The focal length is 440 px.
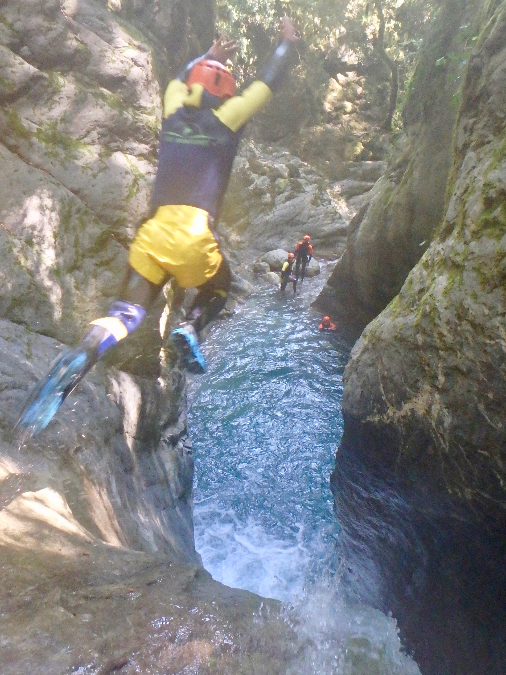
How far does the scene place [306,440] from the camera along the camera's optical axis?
6.58 meters

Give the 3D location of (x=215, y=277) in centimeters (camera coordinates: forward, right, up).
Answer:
(383, -32, 51)

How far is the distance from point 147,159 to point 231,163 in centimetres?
247

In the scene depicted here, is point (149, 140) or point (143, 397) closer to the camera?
point (143, 397)

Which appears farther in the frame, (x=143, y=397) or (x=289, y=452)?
(x=289, y=452)

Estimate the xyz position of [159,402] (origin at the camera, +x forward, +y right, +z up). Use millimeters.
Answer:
(5321, -1120, -789)

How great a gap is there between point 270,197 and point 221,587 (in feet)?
60.5

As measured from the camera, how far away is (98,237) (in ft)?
16.0

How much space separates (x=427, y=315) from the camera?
128 inches

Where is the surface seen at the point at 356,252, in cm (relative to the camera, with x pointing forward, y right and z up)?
(933, 218, 178)

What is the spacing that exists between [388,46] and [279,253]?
47.1 ft

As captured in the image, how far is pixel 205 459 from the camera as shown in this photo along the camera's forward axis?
21.0 feet

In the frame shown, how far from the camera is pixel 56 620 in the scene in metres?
1.59

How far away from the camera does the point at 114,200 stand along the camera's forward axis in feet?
16.7

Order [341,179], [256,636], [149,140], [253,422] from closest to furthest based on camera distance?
1. [256,636]
2. [149,140]
3. [253,422]
4. [341,179]

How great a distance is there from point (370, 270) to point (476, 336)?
637 centimetres

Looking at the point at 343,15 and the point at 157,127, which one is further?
the point at 343,15

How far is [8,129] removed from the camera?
14.1ft

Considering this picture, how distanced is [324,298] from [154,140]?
21.4 ft

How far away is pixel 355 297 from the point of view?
32.4ft

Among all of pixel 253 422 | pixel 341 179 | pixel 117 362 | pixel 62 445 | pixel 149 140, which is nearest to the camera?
pixel 62 445

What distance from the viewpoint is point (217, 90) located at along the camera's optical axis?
3.62 meters

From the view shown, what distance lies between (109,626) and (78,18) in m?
6.99
